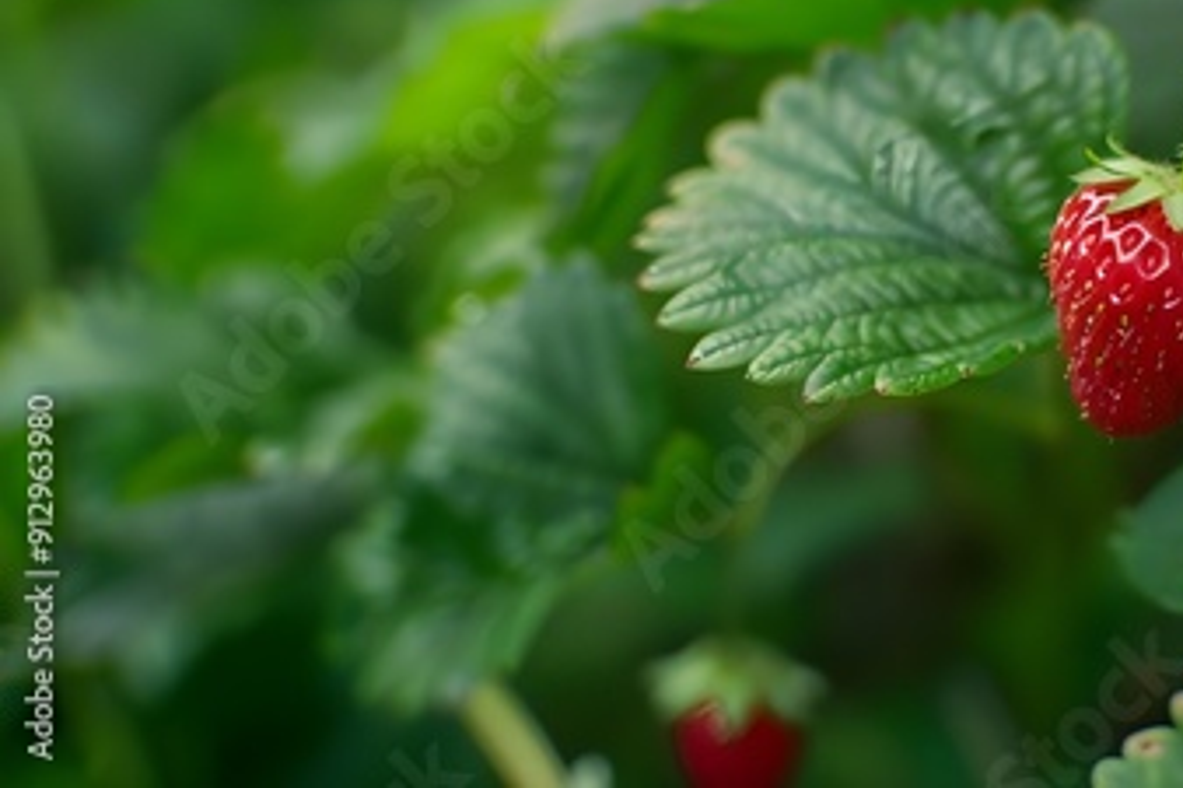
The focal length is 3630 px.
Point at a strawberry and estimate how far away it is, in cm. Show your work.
Location: (1156, 288)
Edges: (1121, 436), (1177, 176)
Size in pixels = √((1177 - 1121)² + (436 - 176)²) = 266 px
Physical size ≈ 2.9 cm
Distance from the camera = focal length × physical size / size in pixels = 3630 × 2.9 / 266 = 39.6 cm
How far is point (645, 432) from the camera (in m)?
0.514
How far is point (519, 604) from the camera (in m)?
0.497
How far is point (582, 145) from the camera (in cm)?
51.8
